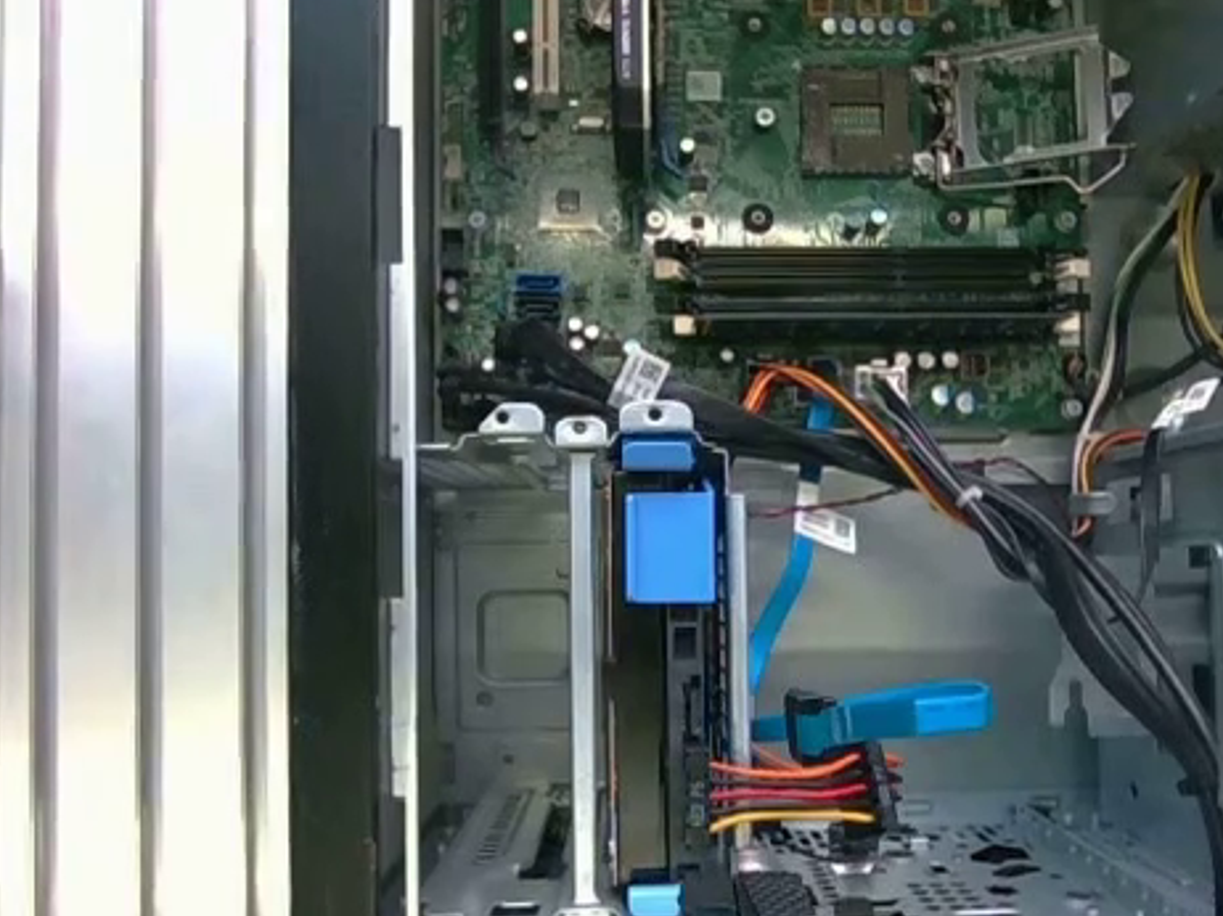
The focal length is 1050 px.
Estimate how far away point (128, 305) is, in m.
0.405
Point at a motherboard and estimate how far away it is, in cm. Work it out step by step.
Pixel: (771, 112)
Endpoints: (444, 147), (1114, 152)
Apparent size = sqrt((1114 - 444)^2 + (152 - 147)^2) = 670 px
Real size ≈ 24.4 cm
Depth = focal length * real size / apparent size = 1050 * 24.4 / 670 = 38.2 cm
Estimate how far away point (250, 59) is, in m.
0.411
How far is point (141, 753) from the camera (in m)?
0.398
